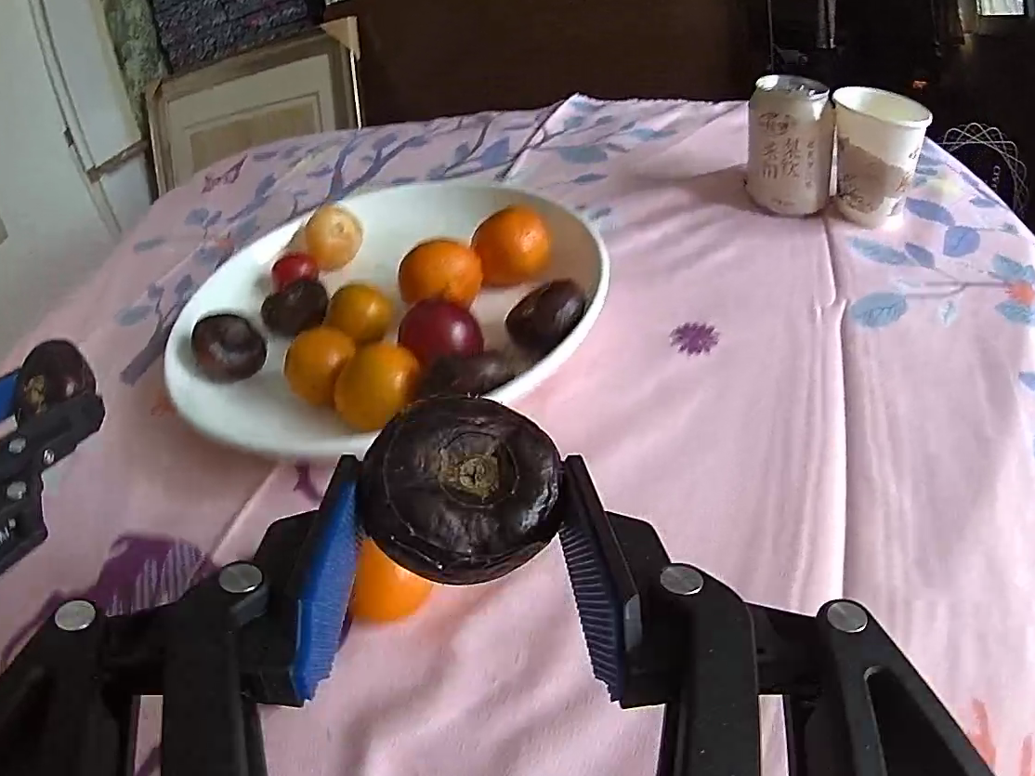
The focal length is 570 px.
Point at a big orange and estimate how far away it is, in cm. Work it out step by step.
Location: (441, 269)
Endpoints: (400, 269), (482, 275)
Apparent span = √((482 - 400)² + (275 - 269)²) = 82 px
Real span ≈ 4.4 cm
Depth = focal length × real span / apparent span = 570 × 4.4 / 82 = 30.6 cm
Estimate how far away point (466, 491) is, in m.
0.106
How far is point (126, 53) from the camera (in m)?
1.259
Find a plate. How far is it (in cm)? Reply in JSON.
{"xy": [255, 413], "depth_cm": 28.3}
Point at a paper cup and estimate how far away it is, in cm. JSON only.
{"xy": [880, 127], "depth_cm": 27.3}
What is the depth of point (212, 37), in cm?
130.3
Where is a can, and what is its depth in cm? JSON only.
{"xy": [787, 177], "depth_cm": 33.8}
